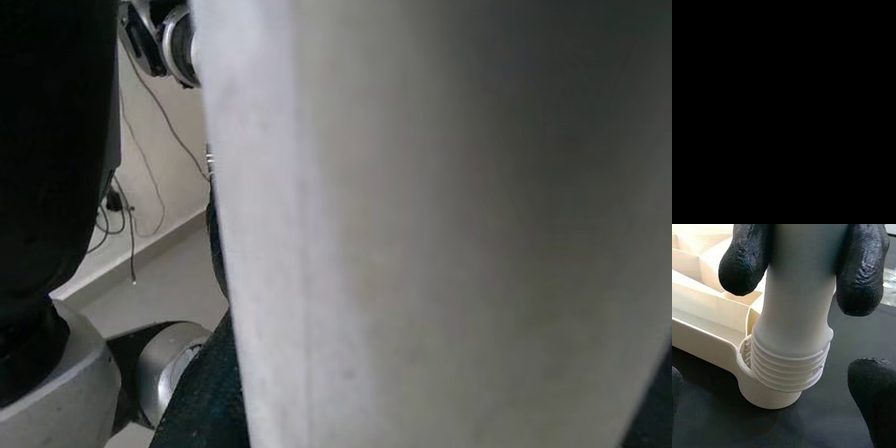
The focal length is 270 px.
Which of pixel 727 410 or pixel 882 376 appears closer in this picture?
pixel 882 376

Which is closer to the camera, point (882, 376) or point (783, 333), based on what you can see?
point (882, 376)

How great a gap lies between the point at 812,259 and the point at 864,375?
48 millimetres

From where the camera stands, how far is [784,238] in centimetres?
10.4

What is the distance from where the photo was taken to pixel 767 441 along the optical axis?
0.611 ft

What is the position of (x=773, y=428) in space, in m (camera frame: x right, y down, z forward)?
(-0.008, 0.068, 0.195)

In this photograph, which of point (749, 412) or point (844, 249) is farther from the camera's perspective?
point (749, 412)

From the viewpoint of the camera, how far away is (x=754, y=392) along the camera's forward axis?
197 mm

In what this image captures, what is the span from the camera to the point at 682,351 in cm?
24.3

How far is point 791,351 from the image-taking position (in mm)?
151

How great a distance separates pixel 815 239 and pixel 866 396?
0.193 feet

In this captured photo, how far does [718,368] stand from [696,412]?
47 millimetres

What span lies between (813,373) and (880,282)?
0.093 m

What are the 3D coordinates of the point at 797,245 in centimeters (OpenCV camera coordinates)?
(0.5, -3.4, 10.3)

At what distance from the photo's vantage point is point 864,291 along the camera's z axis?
8.4 cm

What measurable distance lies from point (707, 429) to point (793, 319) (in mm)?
111

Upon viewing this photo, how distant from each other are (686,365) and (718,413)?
0.060m

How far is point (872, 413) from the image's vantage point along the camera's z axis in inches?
3.49

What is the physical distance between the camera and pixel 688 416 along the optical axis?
0.194 meters

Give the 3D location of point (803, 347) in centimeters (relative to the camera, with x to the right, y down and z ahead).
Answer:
(1.0, 0.7, 15.1)

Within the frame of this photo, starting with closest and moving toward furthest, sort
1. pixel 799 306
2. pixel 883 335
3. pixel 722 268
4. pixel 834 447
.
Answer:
pixel 722 268 < pixel 799 306 < pixel 834 447 < pixel 883 335

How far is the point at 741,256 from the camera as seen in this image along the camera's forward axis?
0.083 m

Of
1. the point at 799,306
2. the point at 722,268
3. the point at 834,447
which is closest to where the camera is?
the point at 722,268
